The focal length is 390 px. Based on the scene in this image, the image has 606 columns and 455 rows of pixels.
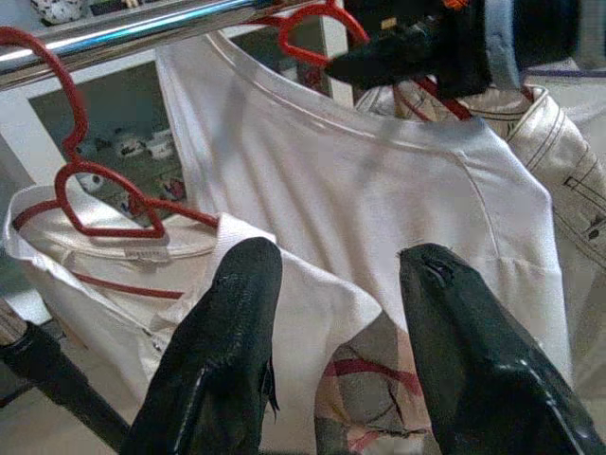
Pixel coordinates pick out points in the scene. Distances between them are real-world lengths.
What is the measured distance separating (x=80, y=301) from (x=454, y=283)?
0.31m

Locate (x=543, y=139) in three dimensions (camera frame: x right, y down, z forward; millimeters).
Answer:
(229, -85, 370)

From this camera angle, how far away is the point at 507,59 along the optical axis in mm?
187

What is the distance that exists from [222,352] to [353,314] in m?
0.21

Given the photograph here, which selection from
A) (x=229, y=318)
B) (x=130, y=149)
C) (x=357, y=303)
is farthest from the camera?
(x=130, y=149)

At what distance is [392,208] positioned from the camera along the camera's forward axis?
0.32m

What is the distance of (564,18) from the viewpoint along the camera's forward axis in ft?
0.57

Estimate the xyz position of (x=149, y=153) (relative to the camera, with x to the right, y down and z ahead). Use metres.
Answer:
(-0.346, -0.163, 0.843)

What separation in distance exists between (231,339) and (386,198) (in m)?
0.27

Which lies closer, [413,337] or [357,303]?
[413,337]

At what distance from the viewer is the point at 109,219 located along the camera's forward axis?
0.29 metres

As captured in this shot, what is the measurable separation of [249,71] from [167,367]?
0.30 m

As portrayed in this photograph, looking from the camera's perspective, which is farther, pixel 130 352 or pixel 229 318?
pixel 130 352

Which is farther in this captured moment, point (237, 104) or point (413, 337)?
point (237, 104)

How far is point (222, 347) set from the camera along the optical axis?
0.206 feet

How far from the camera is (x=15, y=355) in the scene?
0.872ft

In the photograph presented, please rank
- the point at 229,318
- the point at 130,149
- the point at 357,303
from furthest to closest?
1. the point at 130,149
2. the point at 357,303
3. the point at 229,318

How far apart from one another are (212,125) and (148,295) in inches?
6.45

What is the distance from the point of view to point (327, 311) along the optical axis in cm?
27.0

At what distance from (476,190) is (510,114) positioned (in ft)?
0.52

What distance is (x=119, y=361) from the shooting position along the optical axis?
31.7cm

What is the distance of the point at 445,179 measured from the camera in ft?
0.97

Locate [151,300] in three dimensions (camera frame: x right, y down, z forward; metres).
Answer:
(-0.123, 0.058, 0.306)
